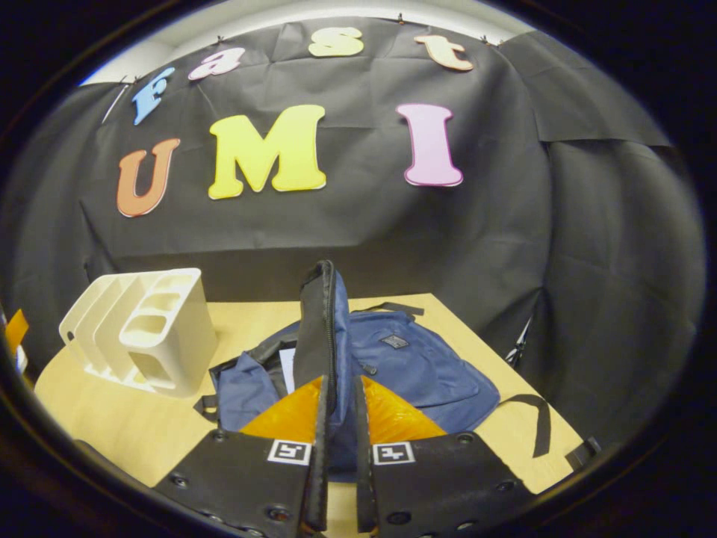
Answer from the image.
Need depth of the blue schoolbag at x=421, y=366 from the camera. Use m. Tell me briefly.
Roughly 0.321 m.

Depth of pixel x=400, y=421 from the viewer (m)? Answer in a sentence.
It's roughly 0.082 m from the lens.

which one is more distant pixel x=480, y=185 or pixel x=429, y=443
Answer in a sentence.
My answer is pixel x=480, y=185.

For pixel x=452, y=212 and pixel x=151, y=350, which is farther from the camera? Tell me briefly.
Farther: pixel x=452, y=212

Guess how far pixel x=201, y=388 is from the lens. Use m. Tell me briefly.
Maybe 0.308 m.

